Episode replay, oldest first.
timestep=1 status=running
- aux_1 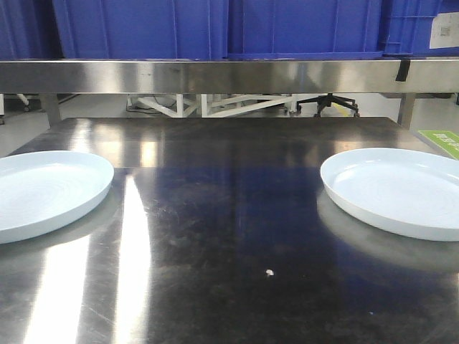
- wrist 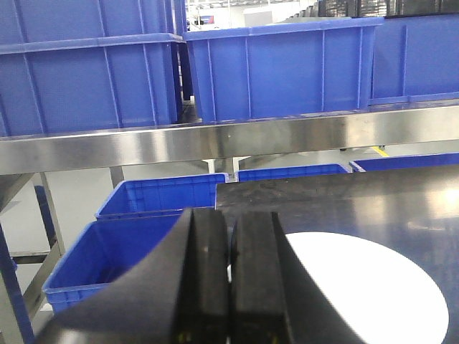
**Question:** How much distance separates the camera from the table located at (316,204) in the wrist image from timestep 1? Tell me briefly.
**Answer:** Depth: 0.515 m.

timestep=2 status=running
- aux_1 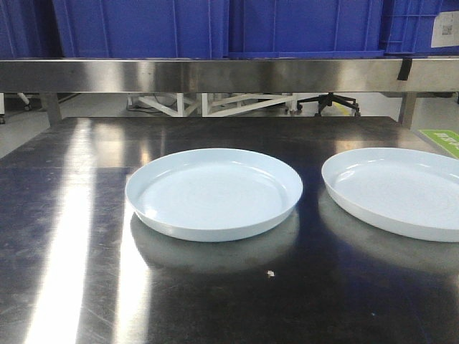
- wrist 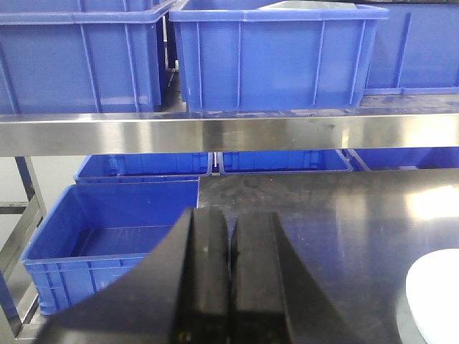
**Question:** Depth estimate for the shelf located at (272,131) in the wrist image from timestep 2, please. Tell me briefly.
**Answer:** 0.577 m, roughly.

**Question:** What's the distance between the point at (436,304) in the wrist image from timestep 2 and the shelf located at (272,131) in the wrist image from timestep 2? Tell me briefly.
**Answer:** approx 0.317 m

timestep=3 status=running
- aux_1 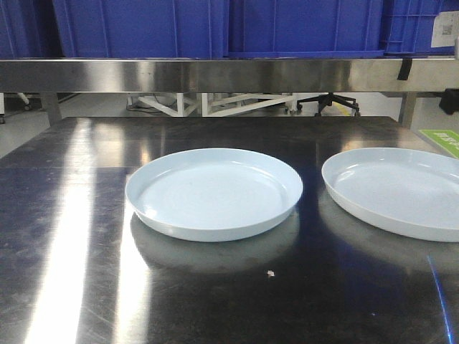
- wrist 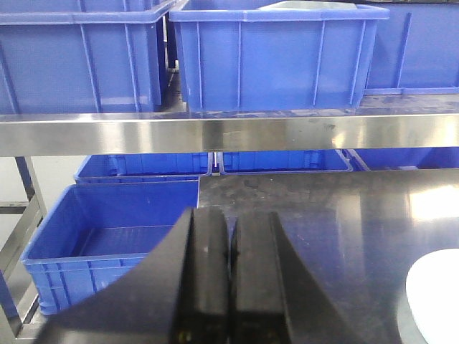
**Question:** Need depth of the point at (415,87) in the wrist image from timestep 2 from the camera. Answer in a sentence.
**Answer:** It's about 0.728 m away.

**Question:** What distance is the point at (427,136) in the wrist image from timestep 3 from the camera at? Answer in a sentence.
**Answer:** I'd say 0.589 m.

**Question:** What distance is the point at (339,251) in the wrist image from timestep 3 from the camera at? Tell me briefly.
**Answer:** About 0.439 m.

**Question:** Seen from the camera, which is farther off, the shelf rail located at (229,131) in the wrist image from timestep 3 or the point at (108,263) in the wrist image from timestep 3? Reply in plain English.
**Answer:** Probably the point at (108,263) in the wrist image from timestep 3.

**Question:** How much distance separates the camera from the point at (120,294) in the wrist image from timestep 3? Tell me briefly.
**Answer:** Looks like 0.069 m.

